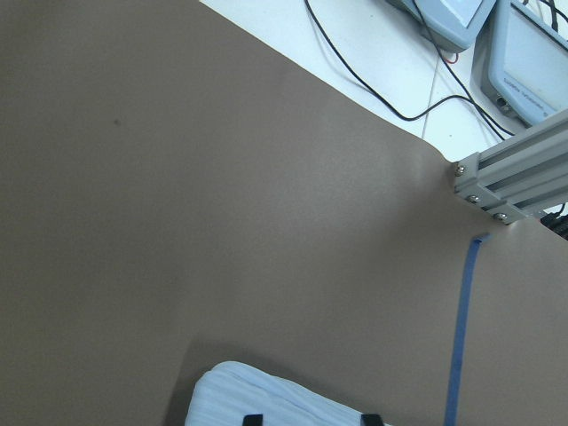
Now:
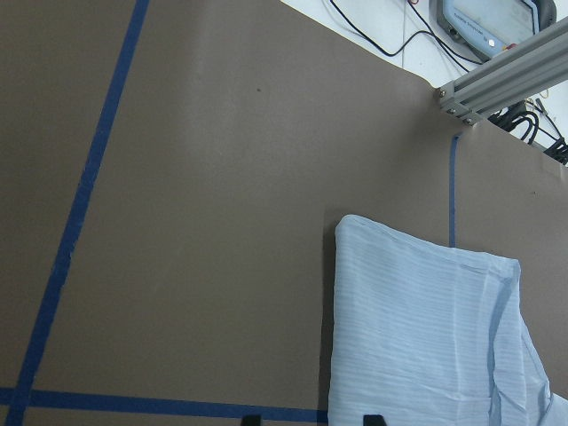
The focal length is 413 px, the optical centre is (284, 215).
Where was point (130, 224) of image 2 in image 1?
out of view
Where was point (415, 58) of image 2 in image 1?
[444, 127]
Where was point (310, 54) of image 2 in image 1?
[236, 88]
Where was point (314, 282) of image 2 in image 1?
out of view
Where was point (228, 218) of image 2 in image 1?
out of view
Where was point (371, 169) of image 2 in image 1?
[309, 278]
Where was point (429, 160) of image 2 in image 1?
[425, 272]
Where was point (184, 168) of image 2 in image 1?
out of view
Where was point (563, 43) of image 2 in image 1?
out of view
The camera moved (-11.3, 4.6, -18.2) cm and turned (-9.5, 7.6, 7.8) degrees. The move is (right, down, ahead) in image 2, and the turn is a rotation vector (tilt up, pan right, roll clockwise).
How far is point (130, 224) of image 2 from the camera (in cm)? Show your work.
In image 1: out of view, so can't triangulate
Estimated depth ≈ 31.1 cm
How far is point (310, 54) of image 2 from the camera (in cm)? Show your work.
In image 1: (236, 88)
Lens distortion: small
Without the rotation = (236, 88) rotated by (9.5, -7.6, -7.8) degrees = (150, 16)
Shift in x = 150 − 310 = -160 px
Pixels from centre = 150 − 284 = -134 px
Depth = (focal length × move right − pixels from centre × move ahead) / shift = (413 × (-11.3) − (-134) × (-18.2)) / (-160) = (-4666.9 − 2438.8) / (-160) = -7105.7 / (-160) = 44.4 cm
